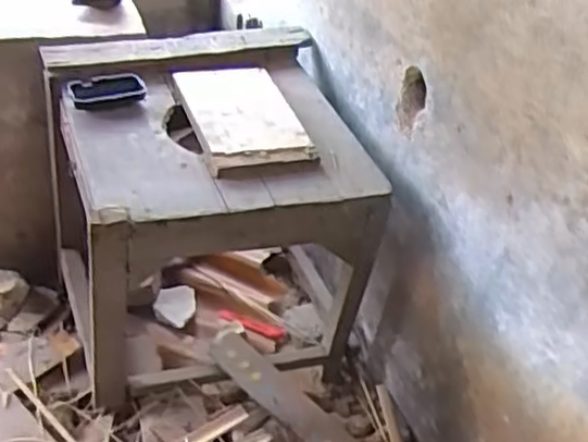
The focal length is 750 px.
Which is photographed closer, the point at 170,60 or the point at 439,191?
the point at 439,191

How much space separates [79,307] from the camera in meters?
1.366

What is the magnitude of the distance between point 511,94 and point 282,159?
0.346m

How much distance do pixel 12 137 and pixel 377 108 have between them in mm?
653

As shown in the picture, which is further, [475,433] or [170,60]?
[170,60]

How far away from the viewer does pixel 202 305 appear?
1.447m

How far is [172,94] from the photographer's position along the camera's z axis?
1.167m

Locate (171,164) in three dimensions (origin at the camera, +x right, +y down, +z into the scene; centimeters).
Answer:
(-17.1, -7.8, 105.2)

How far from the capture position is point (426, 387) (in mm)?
1166

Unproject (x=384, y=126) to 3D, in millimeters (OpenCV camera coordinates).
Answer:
(139, -145, 1160)

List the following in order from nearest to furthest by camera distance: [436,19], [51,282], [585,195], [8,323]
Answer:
[585,195], [436,19], [8,323], [51,282]

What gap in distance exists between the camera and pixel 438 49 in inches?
39.17

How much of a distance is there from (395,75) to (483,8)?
217 millimetres

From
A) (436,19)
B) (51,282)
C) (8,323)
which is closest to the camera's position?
(436,19)

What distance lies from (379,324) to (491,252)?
33.2cm

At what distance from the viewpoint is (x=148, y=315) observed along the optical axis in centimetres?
144.3

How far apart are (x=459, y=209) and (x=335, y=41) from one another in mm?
389

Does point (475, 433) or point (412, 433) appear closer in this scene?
point (475, 433)

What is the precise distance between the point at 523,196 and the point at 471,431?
1.241 ft

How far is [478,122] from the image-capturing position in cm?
93.2

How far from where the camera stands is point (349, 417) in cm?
124.7

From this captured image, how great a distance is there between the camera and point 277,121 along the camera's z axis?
3.659 ft

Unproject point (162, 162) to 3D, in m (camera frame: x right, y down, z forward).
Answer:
(-0.184, -0.081, 1.055)
